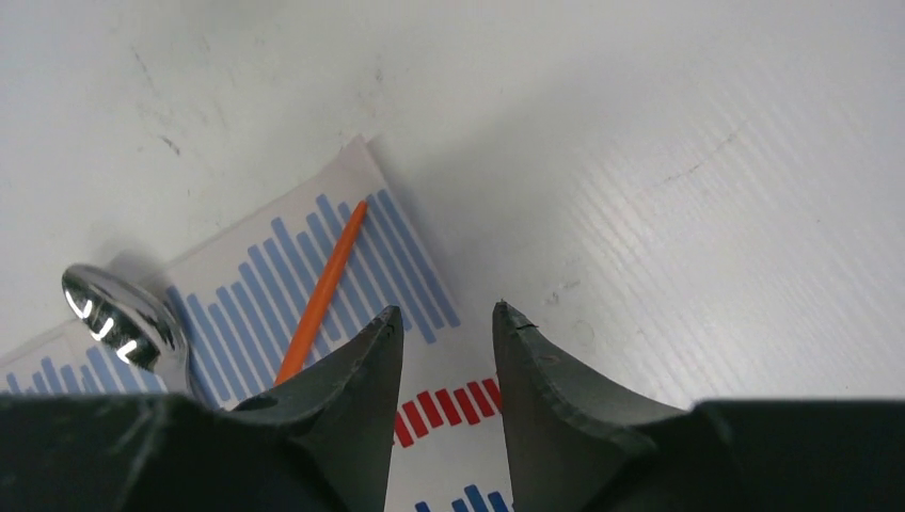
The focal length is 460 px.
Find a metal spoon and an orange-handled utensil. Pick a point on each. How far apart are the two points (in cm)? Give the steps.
Metal spoon: at (130, 320), depth ≈ 21.6 cm
Orange-handled utensil: at (318, 301), depth ≈ 20.9 cm
Gap across the image ≈ 9.2 cm
Depth gap = 21.6 - 20.9 = 0.7 cm
Distance = √(gap across the image² + depth gap²) = √(9.2² + 0.7²) = 9.2 cm
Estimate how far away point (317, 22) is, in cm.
20.4
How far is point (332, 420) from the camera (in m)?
0.064
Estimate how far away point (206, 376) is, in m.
0.228
